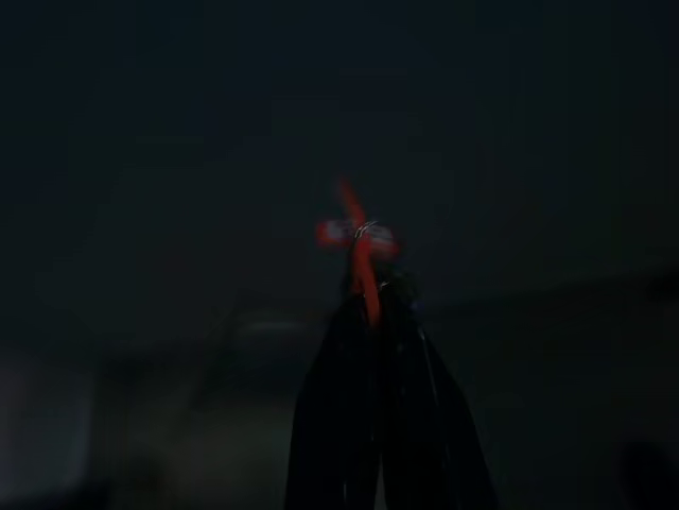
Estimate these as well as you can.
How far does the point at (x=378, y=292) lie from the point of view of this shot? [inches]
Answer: It's about 4.0 in away.
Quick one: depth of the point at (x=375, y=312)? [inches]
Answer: Approximately 3.8 in.
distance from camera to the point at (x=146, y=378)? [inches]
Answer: Somewhere near 31.9 in.
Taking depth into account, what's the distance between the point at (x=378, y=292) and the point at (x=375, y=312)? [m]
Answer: My estimate is 0.007 m.
